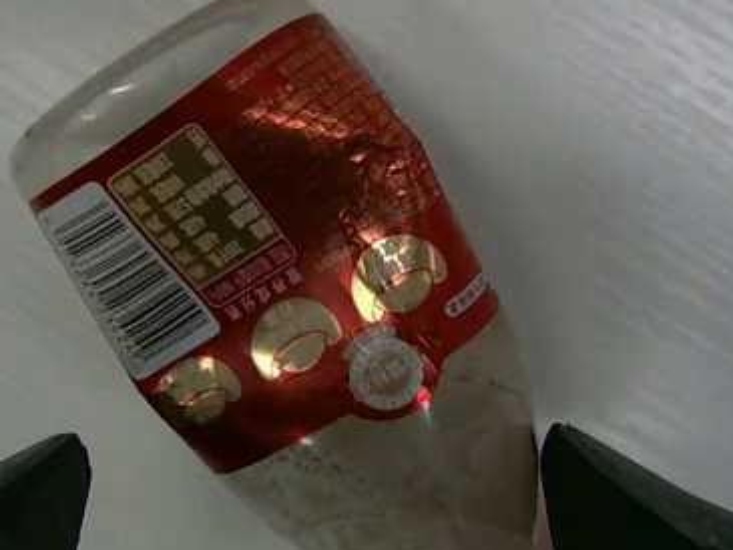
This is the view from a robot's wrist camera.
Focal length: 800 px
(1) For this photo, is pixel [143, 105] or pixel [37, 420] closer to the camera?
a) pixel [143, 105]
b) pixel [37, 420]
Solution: a
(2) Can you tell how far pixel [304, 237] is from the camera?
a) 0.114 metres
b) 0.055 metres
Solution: a
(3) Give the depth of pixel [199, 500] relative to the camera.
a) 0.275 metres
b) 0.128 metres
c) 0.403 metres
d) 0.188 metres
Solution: d
